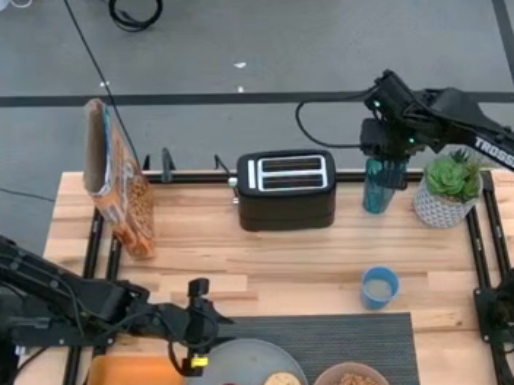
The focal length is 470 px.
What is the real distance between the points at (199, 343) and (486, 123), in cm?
60.7
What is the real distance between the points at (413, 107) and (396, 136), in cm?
9.1
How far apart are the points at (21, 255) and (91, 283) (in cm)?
10.9
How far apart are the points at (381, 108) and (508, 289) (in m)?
0.43
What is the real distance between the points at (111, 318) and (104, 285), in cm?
5.6
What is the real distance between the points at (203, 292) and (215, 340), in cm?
9.5
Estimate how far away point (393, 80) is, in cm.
75.1
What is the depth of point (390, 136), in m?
0.85
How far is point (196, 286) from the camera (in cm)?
87.6
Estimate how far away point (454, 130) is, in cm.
70.4
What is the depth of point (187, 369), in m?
0.84
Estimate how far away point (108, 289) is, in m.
0.77
